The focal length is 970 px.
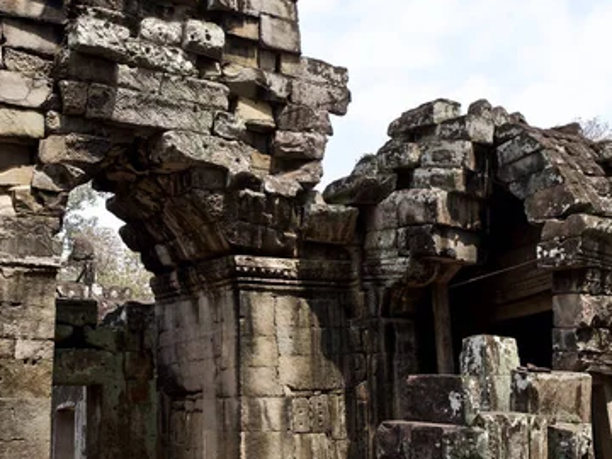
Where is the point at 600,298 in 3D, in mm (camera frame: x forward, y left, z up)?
(9487, -2839, -660)

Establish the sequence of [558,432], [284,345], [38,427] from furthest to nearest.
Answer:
[284,345], [38,427], [558,432]

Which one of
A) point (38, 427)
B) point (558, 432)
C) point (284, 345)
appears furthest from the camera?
point (284, 345)

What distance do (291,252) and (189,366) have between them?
1837 millimetres

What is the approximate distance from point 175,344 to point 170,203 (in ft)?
6.17

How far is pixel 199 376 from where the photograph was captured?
446 inches

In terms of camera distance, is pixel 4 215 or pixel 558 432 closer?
pixel 558 432

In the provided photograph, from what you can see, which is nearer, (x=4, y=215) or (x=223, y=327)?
(x=4, y=215)

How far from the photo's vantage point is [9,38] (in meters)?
9.61

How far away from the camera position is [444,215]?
35.0ft

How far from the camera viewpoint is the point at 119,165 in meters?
10.7

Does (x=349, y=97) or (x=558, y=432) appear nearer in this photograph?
(x=558, y=432)

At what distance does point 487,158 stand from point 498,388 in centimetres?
413

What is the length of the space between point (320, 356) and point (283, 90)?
3.15 m

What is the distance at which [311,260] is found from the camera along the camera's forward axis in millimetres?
11386

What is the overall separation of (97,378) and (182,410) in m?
1.35

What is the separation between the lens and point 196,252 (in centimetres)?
1135

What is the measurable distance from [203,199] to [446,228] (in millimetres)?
2688

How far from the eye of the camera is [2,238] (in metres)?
9.17

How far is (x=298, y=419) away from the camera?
1093cm

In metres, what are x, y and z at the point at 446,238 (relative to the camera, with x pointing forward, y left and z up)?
(10.77, -1.54, -0.10)

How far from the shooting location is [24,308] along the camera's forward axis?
9.15 meters

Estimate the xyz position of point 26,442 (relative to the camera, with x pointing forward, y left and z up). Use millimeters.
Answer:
(8919, 2547, -1940)
